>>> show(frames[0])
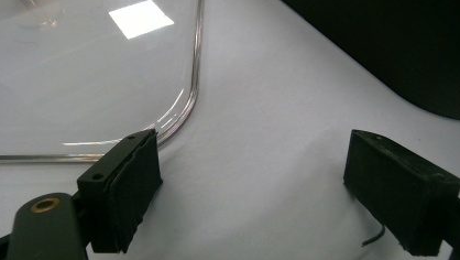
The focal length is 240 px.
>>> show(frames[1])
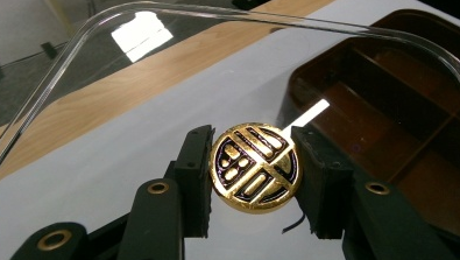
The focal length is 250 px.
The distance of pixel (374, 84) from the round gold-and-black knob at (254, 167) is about 26.2 cm.
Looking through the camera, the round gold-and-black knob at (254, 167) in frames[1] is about 9.0 cm away.
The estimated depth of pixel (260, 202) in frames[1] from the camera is 8.4 cm.
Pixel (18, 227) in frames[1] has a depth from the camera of 22.6 cm.
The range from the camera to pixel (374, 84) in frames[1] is 29.0 cm.
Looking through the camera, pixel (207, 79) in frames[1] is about 33.1 cm away.
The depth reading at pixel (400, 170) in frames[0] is 6.5 cm.
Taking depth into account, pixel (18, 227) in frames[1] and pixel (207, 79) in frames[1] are 24.8 cm apart.
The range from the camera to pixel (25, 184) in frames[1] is 24.8 cm.
